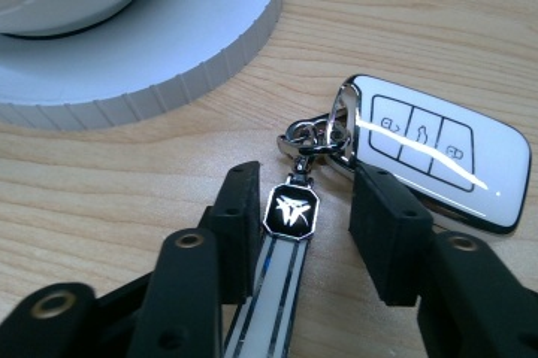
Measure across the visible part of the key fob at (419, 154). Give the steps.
True size ≈ 6.8 cm
Edges: (329, 122), (525, 193)
Size in the image = √((525 − 329)² + (193 − 122)²) = 208 px
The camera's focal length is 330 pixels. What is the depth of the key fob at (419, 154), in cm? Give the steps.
Distance = focal length × true size / size in the image = 330 × 6.8 / 208 = 10.8 cm
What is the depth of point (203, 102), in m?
0.131
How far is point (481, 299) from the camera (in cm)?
5.1
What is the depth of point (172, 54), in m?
0.124
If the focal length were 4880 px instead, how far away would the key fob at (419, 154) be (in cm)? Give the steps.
Distance = focal length × true size / size in the image = 4880 × 6.8 / 208 = 159.5 cm
